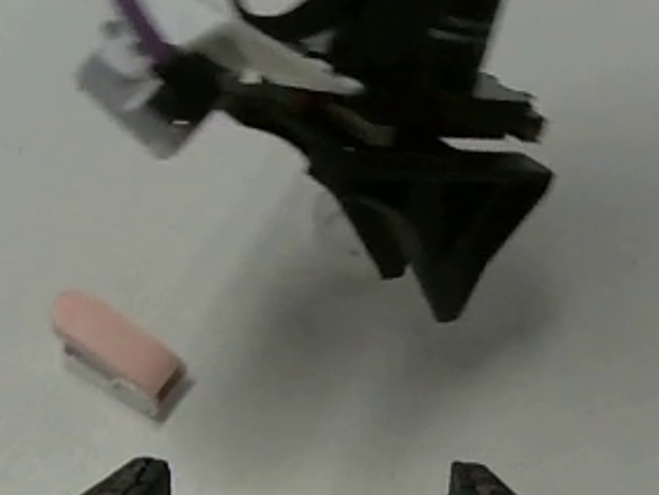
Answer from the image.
Pixel (204, 152) — depth (centimetres)? Roughly is fine. Tell me briefly.
Answer: Somewhere near 52 cm.
Where along the depth axis is pixel (622, 370), counting from the camera (centimetres)? Roughly is fine. Tell me briefly.
Answer: The camera is 46 cm from pixel (622, 370).
Q: distance between pixel (503, 416) and pixel (204, 152) (centimetres)? Roughly is fine. Tell me briefly.
Answer: Just about 22 cm.
Camera distance of pixel (94, 423) (centimetres)? Roughly is fine. Tell me briefly.
Answer: Approximately 43 cm.
Tell me how far into the scene pixel (262, 384) sits, measured from the camera. Report lengths in centimetres. Roughly is fine. Tell me briefly.
Answer: Approximately 45 cm.
What's the range from the camera to pixel (503, 416) (centimetres)? Roughly is fine. Tell me briefly.
Answer: Roughly 44 cm.
